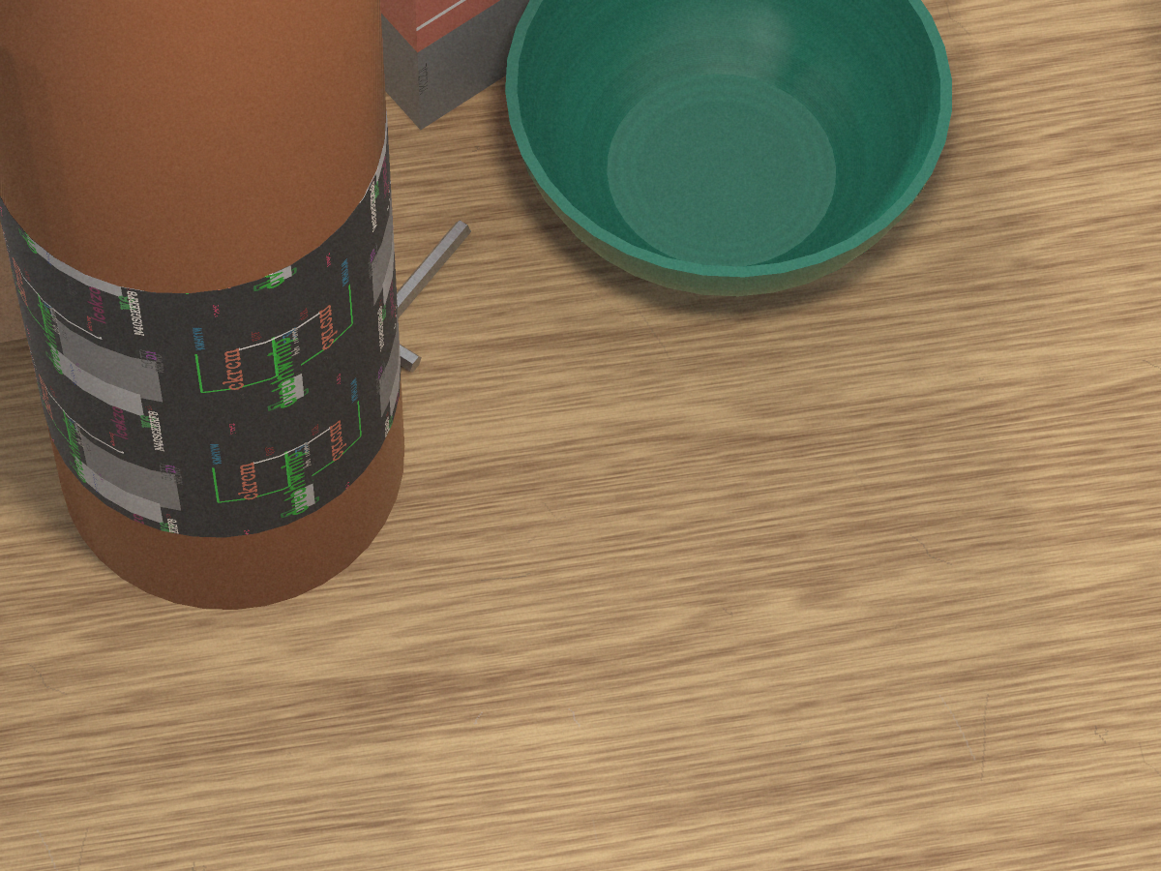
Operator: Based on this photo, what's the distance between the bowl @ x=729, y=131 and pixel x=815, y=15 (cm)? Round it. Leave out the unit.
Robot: 4
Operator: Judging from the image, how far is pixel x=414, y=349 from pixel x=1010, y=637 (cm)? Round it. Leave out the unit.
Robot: 17
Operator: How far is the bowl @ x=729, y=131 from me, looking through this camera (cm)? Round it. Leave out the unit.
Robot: 101
